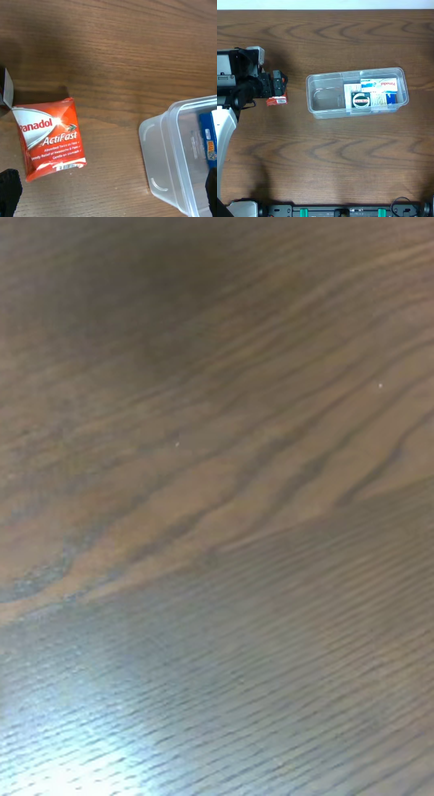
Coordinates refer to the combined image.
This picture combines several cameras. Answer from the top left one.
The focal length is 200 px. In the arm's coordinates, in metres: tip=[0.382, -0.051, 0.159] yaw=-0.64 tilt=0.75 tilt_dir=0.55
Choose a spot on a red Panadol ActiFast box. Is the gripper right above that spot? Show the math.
Red Panadol ActiFast box: at (48, 140)
Spot straight below the gripper: (68, 164)
Gap right in the picture ≈ -0.023 m
Gap up in the picture ≈ 0.025 m
Picture right, in the arm's axes = (cos(yaw), sin(yaw)) = (cos(-0.64), sin(-0.64)) = (0.802, -0.597)
Picture up, in the arm's axes = (-sin(yaw), cos(yaw)) = (0.597, 0.802)
Move = gap right × picture right + gap up × picture up = -0.023 × (0.802, -0.597) + 0.025 × (0.597, 0.802) = (-0.004, 0.034) m
Goal = tip + move = (0.382, -0.051) + (-0.004, 0.034) = (0.378, -0.017) m
Distance to move = √((-0.004)² + 0.034²) = 0.034 m
Lined up (within 0.02 m)? 0.034 ≥ 0.02, so no
